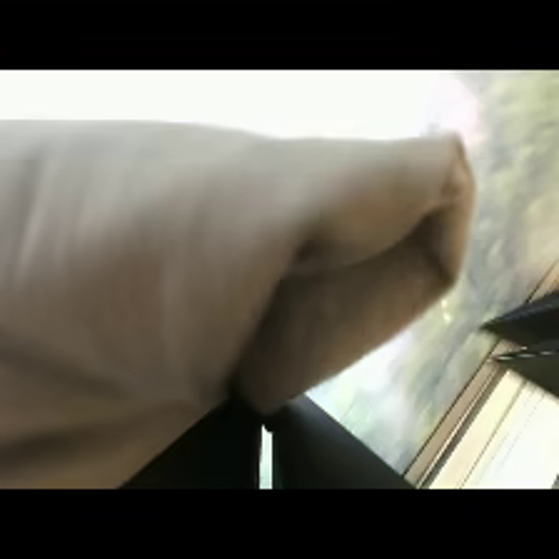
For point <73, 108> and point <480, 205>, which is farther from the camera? point <480, 205>
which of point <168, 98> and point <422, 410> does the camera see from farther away point <422, 410>
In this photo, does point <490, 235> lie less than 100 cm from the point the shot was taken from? yes
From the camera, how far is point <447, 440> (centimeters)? 55.1 cm
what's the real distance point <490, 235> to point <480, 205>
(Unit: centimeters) 3.3 cm
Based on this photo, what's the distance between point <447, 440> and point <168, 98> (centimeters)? 38.5 cm
